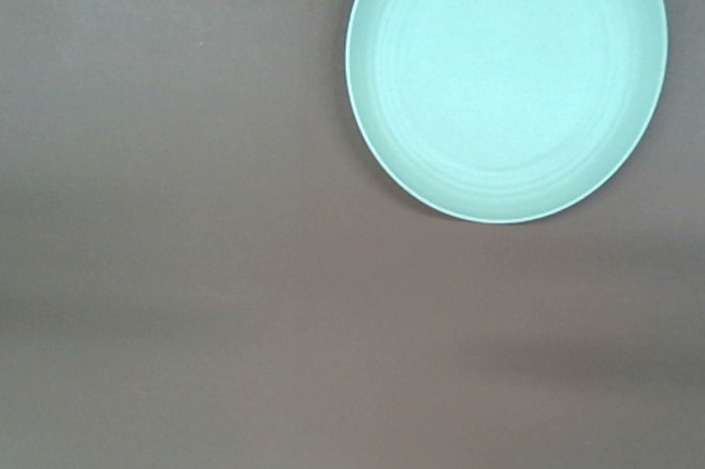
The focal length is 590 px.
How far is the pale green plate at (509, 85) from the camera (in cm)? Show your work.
True size ≈ 22.6 cm
Opposite edges: (347, 88), (660, 88)
Apparent size = 660 − 347 = 313 px
Depth = focal length × true size ÷ apparent size = 590 × 22.6 ÷ 313 = 42.6 cm
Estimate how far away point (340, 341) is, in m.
0.513
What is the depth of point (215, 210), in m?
0.476
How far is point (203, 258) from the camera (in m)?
0.490
